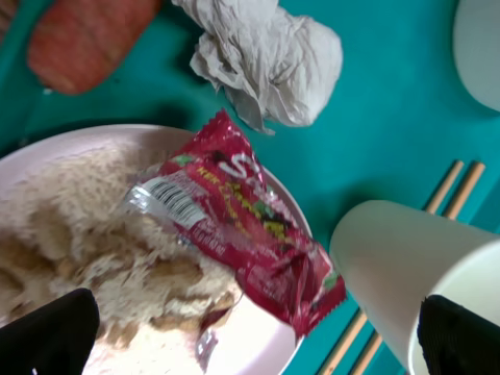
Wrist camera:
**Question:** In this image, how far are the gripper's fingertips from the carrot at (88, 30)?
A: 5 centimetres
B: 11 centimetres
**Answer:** B: 11 centimetres

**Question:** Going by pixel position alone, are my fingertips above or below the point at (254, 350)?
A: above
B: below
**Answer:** A: above

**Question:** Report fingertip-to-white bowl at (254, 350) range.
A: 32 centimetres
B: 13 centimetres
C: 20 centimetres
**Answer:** B: 13 centimetres

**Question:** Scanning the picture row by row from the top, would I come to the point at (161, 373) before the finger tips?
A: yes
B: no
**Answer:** B: no

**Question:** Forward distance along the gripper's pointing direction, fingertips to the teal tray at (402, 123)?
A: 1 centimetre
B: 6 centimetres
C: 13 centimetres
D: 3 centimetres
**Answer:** C: 13 centimetres

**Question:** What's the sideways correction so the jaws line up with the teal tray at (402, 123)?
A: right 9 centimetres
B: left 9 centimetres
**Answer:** A: right 9 centimetres

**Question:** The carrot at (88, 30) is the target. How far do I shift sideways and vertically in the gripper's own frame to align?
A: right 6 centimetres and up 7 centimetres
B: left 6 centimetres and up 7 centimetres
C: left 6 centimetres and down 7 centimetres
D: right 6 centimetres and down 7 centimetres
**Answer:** B: left 6 centimetres and up 7 centimetres

